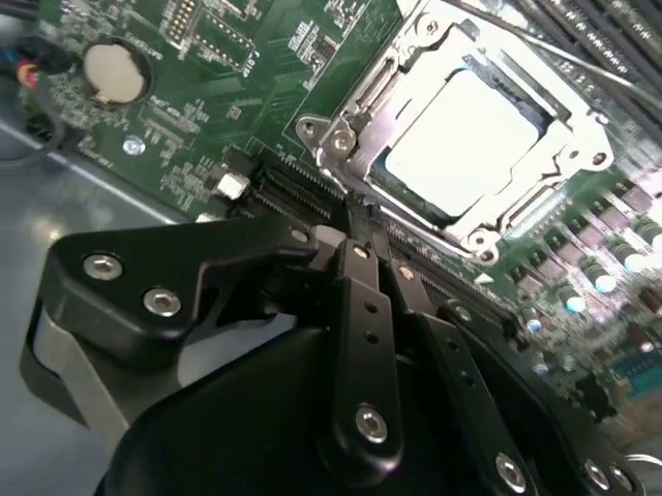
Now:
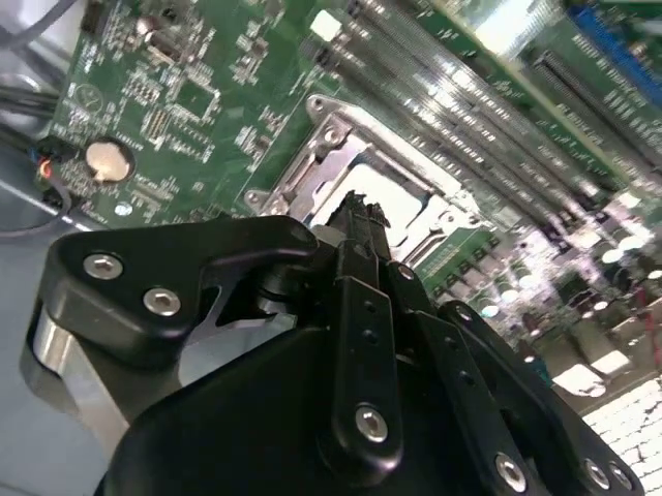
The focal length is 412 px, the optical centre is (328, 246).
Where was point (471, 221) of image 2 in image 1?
[595, 160]
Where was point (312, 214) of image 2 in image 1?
[389, 148]
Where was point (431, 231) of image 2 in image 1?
[543, 175]
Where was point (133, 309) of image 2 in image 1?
on the gripper
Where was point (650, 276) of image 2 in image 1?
out of view
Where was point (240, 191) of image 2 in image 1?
[291, 119]
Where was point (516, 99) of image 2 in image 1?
out of view
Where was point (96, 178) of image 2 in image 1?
[98, 98]
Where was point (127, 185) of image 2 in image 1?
[140, 112]
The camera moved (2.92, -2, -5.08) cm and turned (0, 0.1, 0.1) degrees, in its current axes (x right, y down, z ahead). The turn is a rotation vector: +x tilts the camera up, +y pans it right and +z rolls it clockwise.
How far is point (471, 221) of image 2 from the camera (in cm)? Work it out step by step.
In image 1: (595, 160)
Lens distortion: small
With the camera's turn undone = (595, 160) rotated by (0, -0.1, -0.1) degrees = (594, 160)
Parallax in x = 594 − 471 = 123 px
Pixels from centre = 594 − 328 = 266 px
Depth = (focal length × move right − pixels from centre × move ahead) / parallax = (412 × 2.92 − 266 × (-5.08)) / 123 = (1203.04 − (-1351.28)) / 123 = 2554.32 / 123 = 20.8 cm
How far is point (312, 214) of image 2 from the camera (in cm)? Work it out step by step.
In image 1: (389, 148)
Lens distortion: small
With the camera's turn undone = (389, 148) rotated by (0, -0.1, -0.1) degrees = (388, 148)
Parallax in x = 388 − 312 = 76 px
Pixels from centre = 388 − 328 = 60 px
Depth = (focal length × move right − pixels from centre × move ahead) / parallax = (412 × 2.92 − 60 × (-5.08)) / 76 = (1203.04 − (-304.8)) / 76 = 1507.84 / 76 = 19.8 cm
